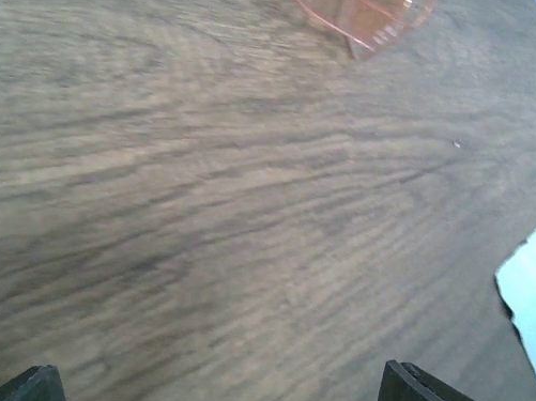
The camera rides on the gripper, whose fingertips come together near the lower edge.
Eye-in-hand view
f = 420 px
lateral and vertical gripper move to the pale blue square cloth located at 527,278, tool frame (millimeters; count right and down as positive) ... (+204, +69)
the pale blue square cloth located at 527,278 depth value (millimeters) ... 275
